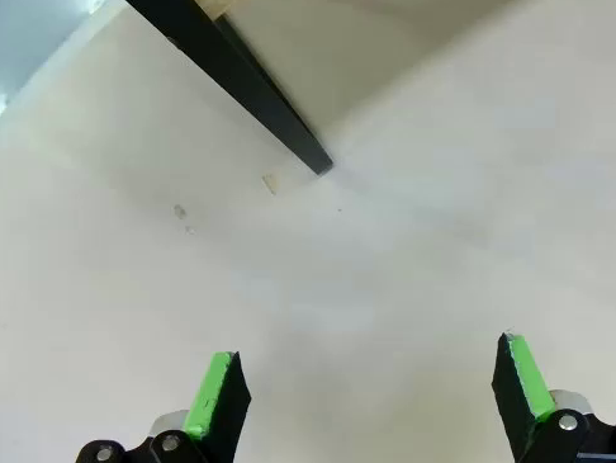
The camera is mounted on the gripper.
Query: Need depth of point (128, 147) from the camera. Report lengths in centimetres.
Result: Somewhere near 28.9 cm.
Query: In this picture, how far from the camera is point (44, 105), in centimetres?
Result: Around 31.5 cm.
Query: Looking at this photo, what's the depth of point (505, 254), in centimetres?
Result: Roughly 22.5 cm from the viewpoint.
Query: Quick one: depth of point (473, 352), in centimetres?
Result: Approximately 22.3 cm.
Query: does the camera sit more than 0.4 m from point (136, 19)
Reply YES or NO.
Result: NO.
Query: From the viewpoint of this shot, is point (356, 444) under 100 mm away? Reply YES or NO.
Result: NO.
